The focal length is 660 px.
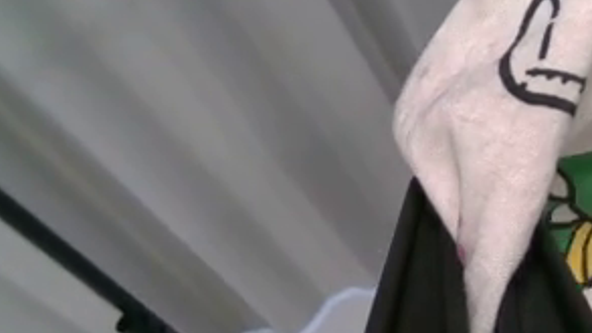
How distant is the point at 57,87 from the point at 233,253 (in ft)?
1.545

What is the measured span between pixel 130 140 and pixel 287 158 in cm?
29.6

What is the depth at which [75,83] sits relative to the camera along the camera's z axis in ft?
3.672

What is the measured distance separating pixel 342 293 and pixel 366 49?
0.588m

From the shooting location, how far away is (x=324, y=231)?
1433 mm

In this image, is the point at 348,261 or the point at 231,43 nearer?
the point at 231,43

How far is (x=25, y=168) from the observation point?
1.158 m

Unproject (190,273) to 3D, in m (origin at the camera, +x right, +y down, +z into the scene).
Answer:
(-0.211, 0.225, 1.403)

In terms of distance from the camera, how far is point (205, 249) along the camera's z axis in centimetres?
134.7

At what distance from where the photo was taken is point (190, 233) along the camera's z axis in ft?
4.320

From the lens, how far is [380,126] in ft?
4.469

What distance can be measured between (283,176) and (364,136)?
19.6 centimetres

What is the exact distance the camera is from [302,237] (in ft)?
4.669

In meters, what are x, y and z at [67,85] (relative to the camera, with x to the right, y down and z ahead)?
(-0.354, -0.126, 1.116)

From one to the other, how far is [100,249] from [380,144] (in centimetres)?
58.6

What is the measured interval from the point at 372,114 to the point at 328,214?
24.2 centimetres

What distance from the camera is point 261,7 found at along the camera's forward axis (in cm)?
117.5

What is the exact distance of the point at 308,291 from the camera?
4.936ft

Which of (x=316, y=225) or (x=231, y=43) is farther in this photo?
(x=316, y=225)

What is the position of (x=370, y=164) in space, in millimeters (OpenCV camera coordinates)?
(168, -3, 1430)
